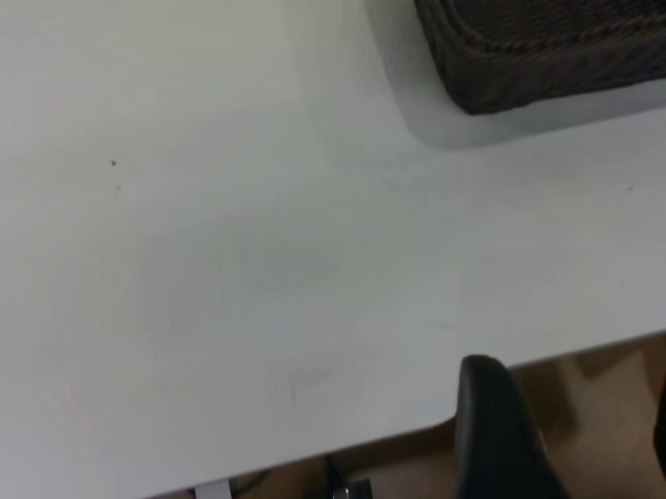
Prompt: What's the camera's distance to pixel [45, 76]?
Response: about 489 millimetres

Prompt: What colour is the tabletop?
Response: White or pale grey.

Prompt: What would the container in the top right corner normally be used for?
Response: It is normally used for holding or storing small items.

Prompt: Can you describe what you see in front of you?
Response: I'm looking down at a mostly empty, pale tabletop with a few small marks on it. Part of a dark, woven-looking container sits at the top right. Below the table's edge there is a brownish floor with some cables or connectors, and a dark finger, probably my gripper's, reaches in from the bottom right.

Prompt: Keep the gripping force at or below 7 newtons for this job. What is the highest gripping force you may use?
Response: The highest gripping force I may use is 7 newtons.

